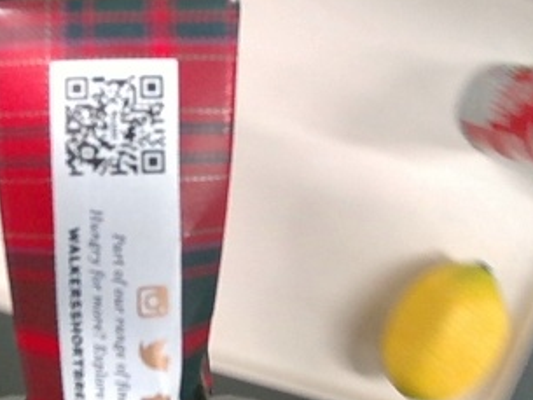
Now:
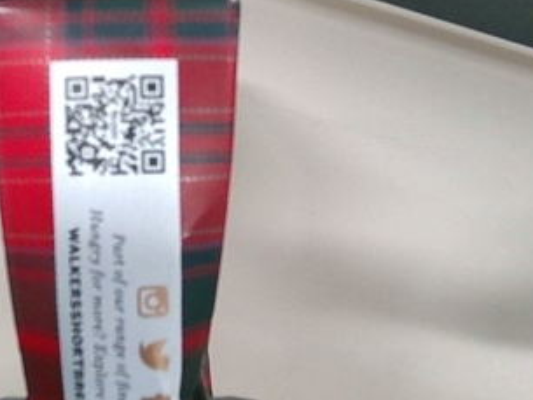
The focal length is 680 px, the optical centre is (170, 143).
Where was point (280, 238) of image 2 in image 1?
hidden
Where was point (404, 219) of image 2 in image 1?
[289, 44]
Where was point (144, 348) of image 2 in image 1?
moved
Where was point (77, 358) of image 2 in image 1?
moved
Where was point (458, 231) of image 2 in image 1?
[328, 57]
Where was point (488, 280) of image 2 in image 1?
[346, 94]
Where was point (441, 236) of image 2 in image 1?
[315, 59]
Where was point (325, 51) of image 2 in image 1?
out of view
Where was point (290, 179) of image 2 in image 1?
hidden
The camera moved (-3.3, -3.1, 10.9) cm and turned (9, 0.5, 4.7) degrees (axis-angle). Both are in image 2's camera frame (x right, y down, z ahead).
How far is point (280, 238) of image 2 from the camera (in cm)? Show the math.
Same point in image 1: hidden, so can't triangulate
Estimated depth: about 26.3 cm
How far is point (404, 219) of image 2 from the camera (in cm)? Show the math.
Same point in image 1: (289, 44)
Lens distortion: small
Without the rotation = (289, 44) rotated by (-9, -0.5, -4.7) degrees = (278, 142)
Disparity in x = 278 - 404 = -126 px
Pixels from centre = 278 - 170 = 108 px
Depth = (focal length * move right - pixels from centre * move ahead) / disparity = (680 * (-3.3) - 108 * 10.9) / (-126) = (-2244 - 1177.2) / (-126) = -3421.2 / (-126) = 27.2 cm
